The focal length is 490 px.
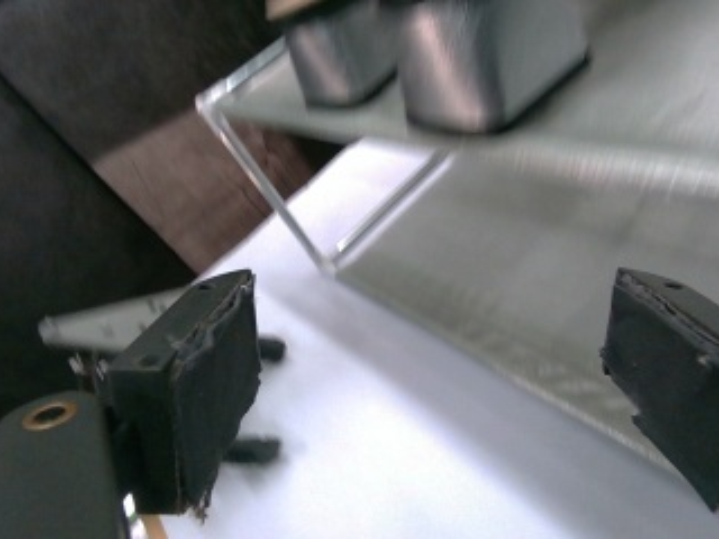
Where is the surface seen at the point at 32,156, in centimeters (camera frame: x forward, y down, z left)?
(107.6, -24.1, 69.1)

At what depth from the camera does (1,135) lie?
1.030 m

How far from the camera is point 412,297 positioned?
413mm

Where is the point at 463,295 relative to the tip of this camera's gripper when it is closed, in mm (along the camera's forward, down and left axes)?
(273, 14, -68)

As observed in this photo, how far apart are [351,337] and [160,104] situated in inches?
41.30

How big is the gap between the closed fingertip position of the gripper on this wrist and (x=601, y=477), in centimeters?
20.7

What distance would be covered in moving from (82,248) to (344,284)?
3.095 ft

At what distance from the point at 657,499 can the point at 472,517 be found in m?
0.096

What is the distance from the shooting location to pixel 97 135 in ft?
3.847

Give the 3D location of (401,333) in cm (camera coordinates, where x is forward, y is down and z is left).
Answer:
(39.4, 5.2, -3.4)

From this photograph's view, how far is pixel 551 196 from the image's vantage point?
41.1cm

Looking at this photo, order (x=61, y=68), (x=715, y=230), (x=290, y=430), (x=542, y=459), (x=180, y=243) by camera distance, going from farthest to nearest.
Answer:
(x=180, y=243), (x=61, y=68), (x=290, y=430), (x=715, y=230), (x=542, y=459)

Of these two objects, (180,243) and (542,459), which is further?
(180,243)

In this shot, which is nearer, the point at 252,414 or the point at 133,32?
the point at 252,414

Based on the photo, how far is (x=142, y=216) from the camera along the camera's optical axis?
1288 mm

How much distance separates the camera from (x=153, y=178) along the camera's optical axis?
1276mm

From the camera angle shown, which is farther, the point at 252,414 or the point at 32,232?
the point at 32,232

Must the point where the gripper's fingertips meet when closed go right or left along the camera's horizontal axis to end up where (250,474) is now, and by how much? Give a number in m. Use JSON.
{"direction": "left", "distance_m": 0.097}

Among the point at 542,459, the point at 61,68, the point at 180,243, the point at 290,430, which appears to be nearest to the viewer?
the point at 542,459

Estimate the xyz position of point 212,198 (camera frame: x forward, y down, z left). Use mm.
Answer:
(1387, -197, 406)

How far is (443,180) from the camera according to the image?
19.95 inches

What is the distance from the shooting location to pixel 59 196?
3.689 ft

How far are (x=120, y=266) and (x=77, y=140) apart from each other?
1.002ft

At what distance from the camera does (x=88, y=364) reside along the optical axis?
34.6 cm

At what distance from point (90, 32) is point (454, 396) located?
1184mm

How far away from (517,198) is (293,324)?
0.785ft

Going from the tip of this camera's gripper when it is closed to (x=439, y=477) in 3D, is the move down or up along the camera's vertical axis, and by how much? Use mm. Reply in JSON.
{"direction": "down", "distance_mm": 122}
